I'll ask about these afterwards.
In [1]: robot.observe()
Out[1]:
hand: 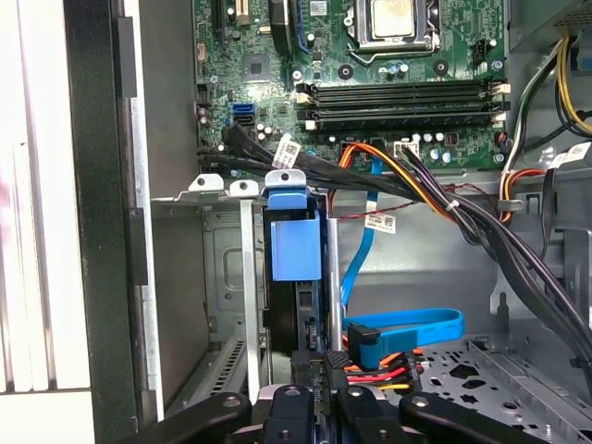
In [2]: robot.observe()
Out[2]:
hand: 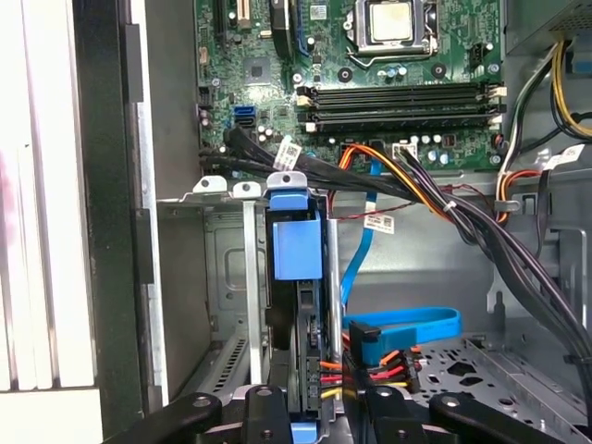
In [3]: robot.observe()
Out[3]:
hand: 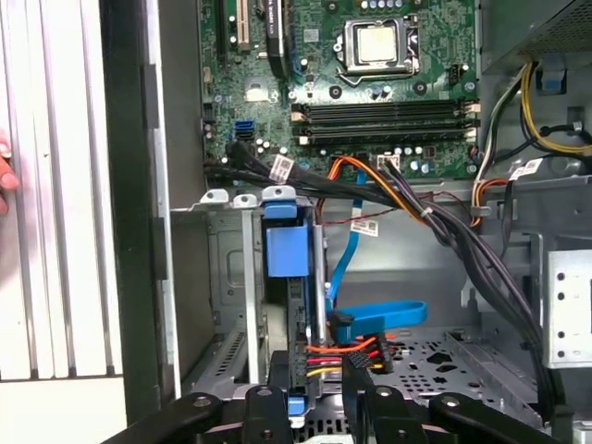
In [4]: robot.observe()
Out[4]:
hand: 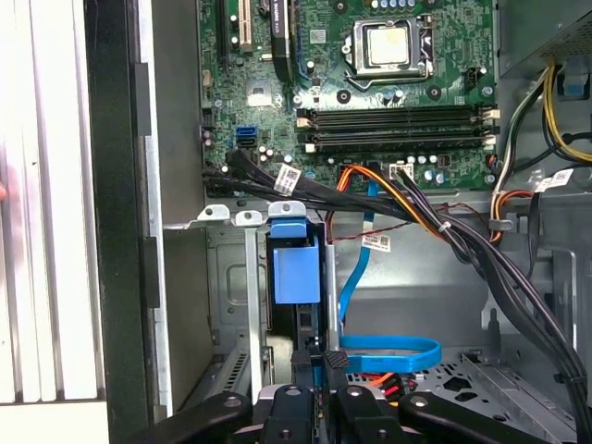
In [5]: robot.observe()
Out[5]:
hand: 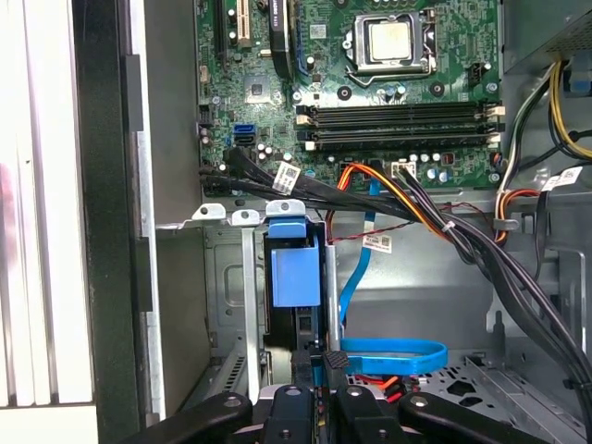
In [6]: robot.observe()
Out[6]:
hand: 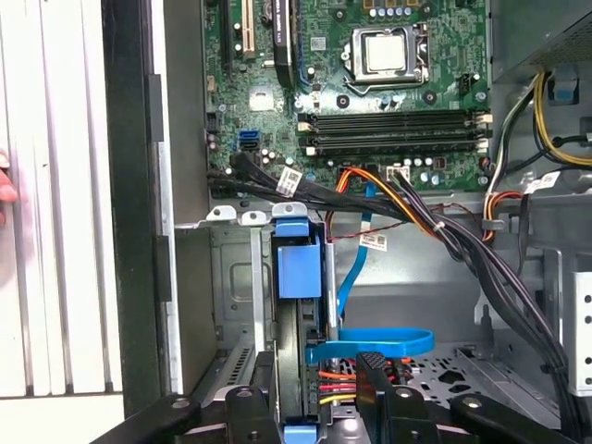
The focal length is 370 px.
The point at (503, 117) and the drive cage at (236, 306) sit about 30 centimetres from each other.
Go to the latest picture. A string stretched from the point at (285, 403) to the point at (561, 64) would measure 32 centimetres.
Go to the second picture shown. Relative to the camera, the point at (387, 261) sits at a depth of 32 centimetres.
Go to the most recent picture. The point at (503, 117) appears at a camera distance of 32 centimetres.
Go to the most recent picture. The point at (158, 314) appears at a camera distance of 17 centimetres.
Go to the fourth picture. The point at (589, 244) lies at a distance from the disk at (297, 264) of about 17 centimetres.
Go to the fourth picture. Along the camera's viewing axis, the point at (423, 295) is 33 centimetres out.
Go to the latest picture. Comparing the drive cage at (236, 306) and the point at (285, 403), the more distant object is the drive cage at (236, 306).
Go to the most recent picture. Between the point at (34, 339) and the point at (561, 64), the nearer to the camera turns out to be the point at (561, 64).
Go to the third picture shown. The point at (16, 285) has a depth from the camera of 37 centimetres.
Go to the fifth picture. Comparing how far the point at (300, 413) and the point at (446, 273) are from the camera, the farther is the point at (446, 273).
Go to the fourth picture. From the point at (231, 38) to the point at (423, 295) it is 28 centimetres.
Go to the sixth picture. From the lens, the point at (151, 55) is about 17 centimetres away.
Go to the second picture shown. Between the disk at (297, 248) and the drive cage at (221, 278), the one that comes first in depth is the disk.
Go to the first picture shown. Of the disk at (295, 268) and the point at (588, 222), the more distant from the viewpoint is the point at (588, 222).
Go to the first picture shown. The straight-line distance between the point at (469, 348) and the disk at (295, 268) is 22 centimetres.
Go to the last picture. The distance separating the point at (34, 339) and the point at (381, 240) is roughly 35 centimetres.
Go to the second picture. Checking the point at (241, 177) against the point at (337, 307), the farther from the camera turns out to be the point at (241, 177).
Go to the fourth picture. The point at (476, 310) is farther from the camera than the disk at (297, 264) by 15 centimetres.
